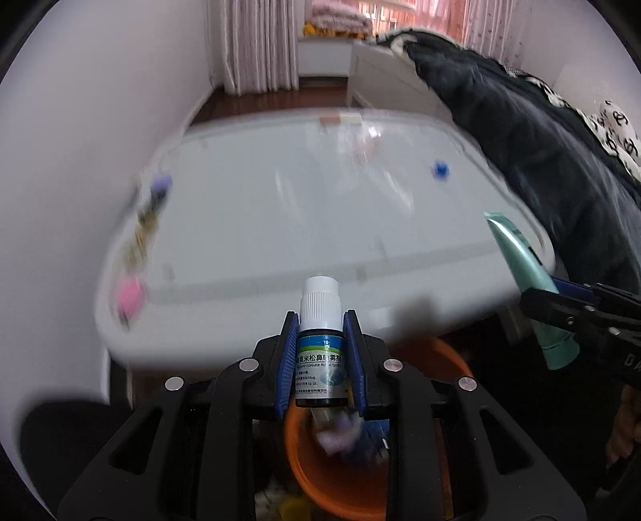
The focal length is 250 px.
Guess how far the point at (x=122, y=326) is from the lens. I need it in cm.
18.2
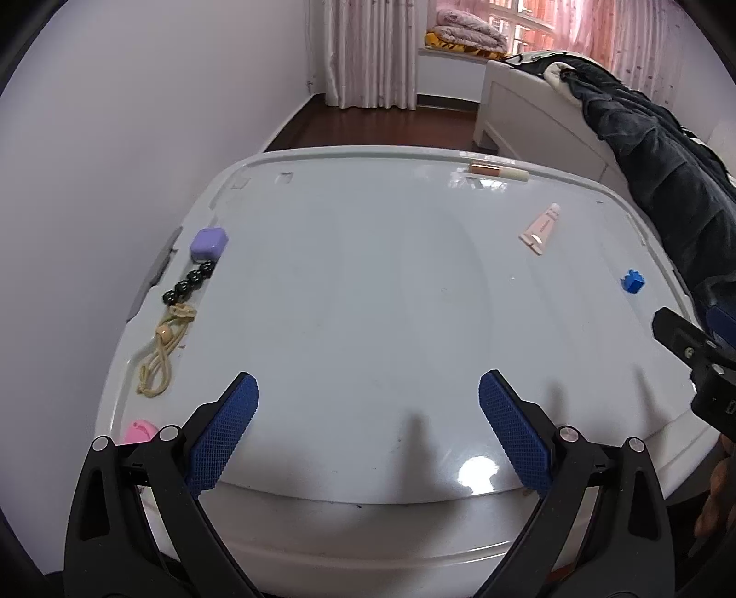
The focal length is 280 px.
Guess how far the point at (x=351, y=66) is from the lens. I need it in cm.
132.2
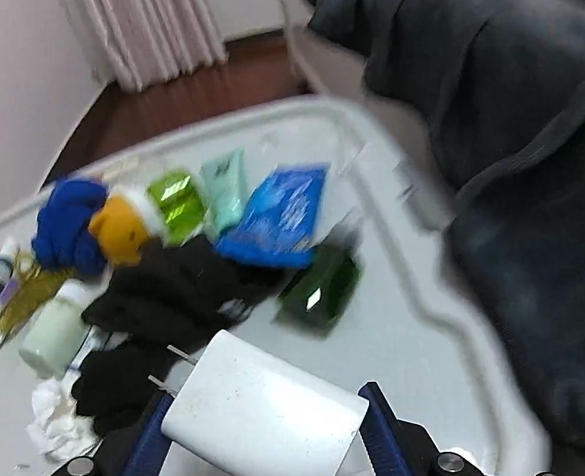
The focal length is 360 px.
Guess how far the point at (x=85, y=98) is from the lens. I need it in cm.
150.2
